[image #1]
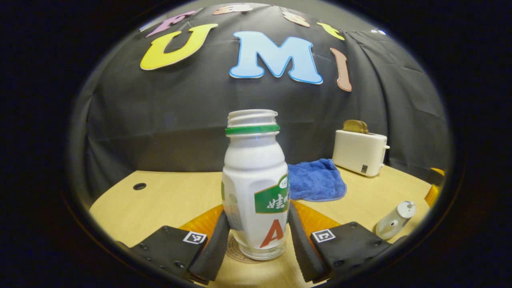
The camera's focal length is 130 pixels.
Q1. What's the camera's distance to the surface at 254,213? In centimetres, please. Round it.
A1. 8 centimeters

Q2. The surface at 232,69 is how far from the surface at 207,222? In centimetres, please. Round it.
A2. 47 centimeters

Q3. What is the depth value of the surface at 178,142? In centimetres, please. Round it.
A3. 39 centimeters

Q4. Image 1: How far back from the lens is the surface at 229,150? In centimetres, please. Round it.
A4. 9 centimeters

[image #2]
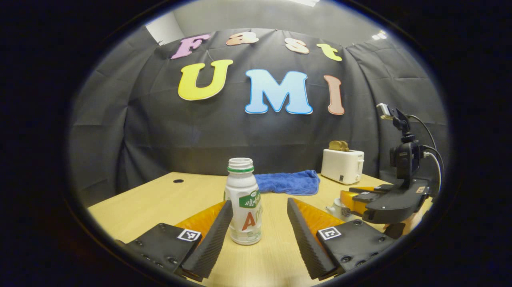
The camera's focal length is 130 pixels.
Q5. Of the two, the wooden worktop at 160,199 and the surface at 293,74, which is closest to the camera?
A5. the wooden worktop at 160,199

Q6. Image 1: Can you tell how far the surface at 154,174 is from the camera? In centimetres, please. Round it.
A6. 38 centimeters

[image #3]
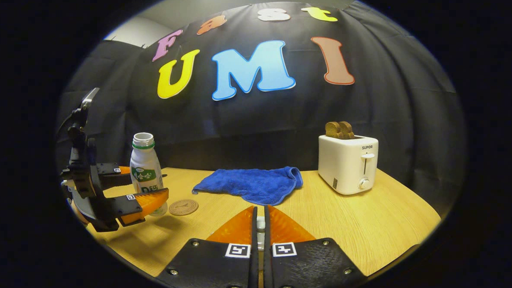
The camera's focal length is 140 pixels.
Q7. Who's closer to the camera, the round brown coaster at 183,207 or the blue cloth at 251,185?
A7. the round brown coaster

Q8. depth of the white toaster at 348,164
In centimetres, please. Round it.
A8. 28 centimeters

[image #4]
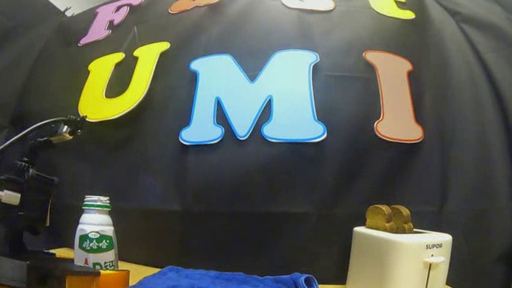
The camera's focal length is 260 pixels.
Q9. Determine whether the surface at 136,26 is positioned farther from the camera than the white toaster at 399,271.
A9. yep

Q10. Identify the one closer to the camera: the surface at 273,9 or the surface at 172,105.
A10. the surface at 172,105

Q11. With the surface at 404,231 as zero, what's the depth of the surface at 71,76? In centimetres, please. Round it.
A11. 34 centimeters

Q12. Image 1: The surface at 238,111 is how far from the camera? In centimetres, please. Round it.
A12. 9 centimeters

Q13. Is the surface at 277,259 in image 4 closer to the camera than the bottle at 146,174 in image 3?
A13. nope

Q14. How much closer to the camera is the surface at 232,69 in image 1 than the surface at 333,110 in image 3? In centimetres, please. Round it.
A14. 16 centimeters

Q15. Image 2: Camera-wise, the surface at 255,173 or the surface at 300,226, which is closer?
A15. the surface at 300,226

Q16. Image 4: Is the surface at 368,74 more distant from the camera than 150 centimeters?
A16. nope

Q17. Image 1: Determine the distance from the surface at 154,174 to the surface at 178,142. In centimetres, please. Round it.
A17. 20 centimeters

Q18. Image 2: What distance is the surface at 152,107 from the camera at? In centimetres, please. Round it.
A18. 62 centimeters

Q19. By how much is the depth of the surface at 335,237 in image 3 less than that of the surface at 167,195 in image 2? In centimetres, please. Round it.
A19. 22 centimeters

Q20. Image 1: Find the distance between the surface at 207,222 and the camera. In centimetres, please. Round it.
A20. 9 centimeters

